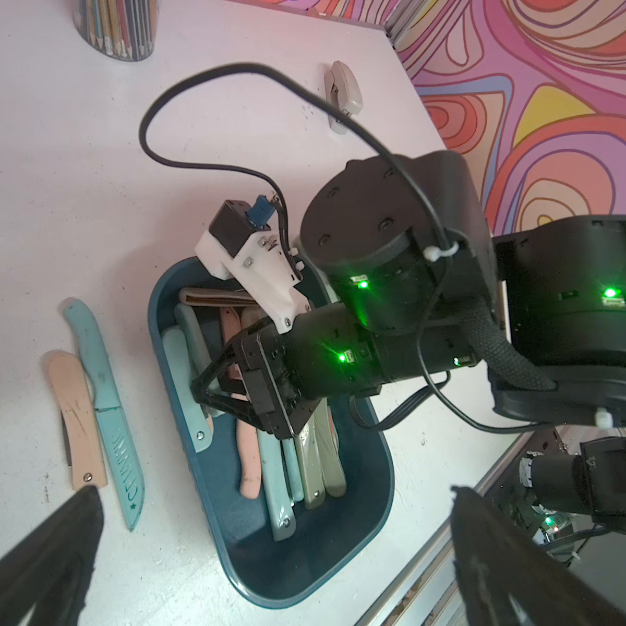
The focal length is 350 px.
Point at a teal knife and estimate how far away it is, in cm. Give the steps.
Position in the image: (111, 420)
Endpoints: (75, 300), (139, 516)
Size in pixels = √((139 - 75)² + (516 - 300)²) = 225 px
True size ≈ 16.2 cm
Depth = focal length × true size / size in pixels = 350 × 16.2 / 225 = 25.2 cm
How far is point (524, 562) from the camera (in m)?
0.068
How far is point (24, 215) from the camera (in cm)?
29.0
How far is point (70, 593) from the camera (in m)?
0.081
